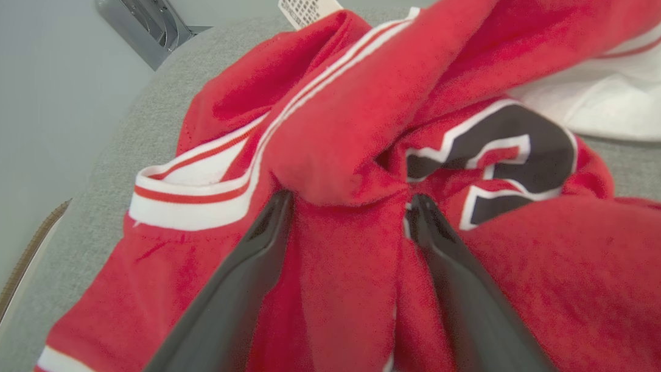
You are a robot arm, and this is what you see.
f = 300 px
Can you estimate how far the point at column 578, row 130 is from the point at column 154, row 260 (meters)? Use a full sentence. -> The Euclidean distance from the point at column 154, row 260 to the point at column 578, row 130 measures 0.17 m.
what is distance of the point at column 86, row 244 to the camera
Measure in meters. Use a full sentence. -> Judging by eye, the point at column 86, row 244 is 0.14 m from the camera.
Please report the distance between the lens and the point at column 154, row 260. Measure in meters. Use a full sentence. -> The image puts the point at column 154, row 260 at a depth of 0.11 m.
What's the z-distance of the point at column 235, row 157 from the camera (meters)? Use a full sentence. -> The depth of the point at column 235, row 157 is 0.12 m.
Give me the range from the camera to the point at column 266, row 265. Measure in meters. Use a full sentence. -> The point at column 266, row 265 appears at a camera distance of 0.08 m.
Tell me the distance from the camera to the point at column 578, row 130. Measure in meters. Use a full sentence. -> The point at column 578, row 130 has a depth from the camera of 0.11 m.
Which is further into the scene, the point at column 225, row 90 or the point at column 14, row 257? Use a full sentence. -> In this photo, of the point at column 225, row 90 and the point at column 14, row 257, the more distant one is the point at column 14, row 257.
